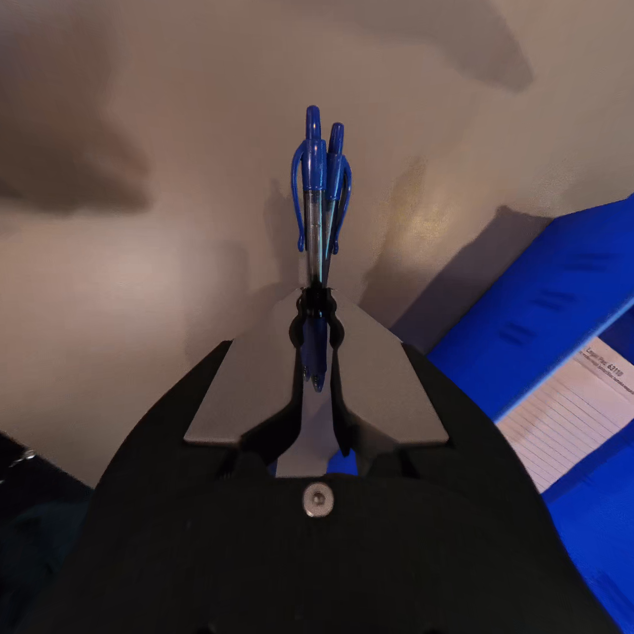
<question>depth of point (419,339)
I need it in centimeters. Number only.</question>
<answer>21.3</answer>
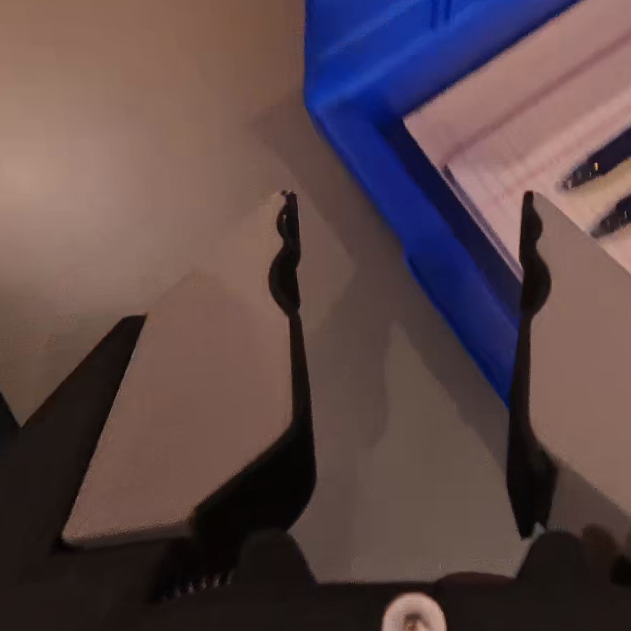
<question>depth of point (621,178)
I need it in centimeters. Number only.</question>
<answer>21.7</answer>
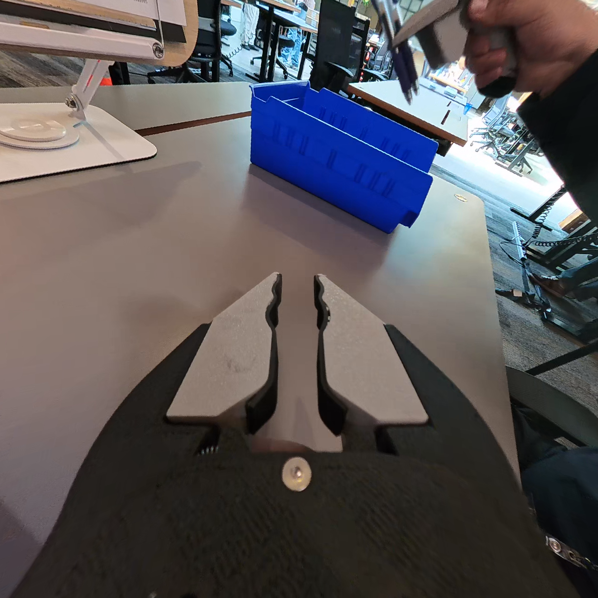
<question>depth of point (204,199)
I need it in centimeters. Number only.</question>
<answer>32.6</answer>
